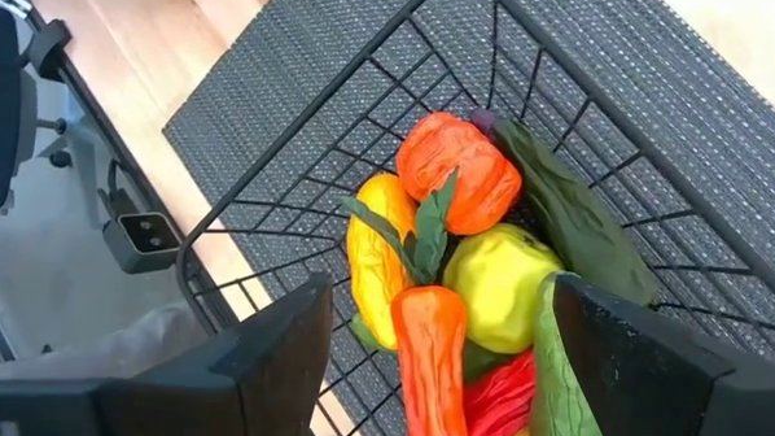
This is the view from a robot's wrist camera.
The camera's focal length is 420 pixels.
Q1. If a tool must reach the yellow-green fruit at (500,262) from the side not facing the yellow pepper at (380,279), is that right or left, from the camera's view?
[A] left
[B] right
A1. B

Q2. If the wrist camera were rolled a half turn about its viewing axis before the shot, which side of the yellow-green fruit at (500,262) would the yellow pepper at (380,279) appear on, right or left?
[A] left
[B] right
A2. B

